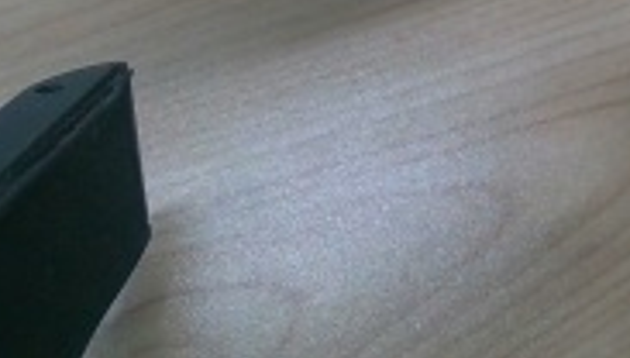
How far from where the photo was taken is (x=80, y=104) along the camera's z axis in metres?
0.088

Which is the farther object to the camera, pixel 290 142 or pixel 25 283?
pixel 290 142

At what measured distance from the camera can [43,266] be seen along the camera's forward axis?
81mm

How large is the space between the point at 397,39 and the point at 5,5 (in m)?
0.069

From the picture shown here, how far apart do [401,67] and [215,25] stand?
0.034 metres

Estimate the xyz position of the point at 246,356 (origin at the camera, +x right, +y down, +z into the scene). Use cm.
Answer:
(-1.0, 2.6, 11.3)

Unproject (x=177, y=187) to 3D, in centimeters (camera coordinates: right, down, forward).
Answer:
(-2.1, 0.1, 12.3)

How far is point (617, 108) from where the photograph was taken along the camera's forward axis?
127mm

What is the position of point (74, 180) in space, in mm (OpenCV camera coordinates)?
(-26, 0, 85)

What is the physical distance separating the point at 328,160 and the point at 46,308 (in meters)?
0.054

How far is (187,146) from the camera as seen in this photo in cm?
12.5

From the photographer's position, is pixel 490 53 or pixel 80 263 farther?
pixel 490 53

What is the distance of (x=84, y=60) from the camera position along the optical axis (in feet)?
0.429

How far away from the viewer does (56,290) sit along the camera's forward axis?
0.083 metres

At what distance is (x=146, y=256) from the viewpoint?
0.118 m

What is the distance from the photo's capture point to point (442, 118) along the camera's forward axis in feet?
0.416

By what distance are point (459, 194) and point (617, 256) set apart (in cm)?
2.7

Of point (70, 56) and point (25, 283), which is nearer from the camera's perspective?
point (25, 283)

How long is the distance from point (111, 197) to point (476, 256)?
5.6 cm

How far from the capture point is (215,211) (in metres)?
0.121

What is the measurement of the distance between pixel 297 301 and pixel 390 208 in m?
0.021
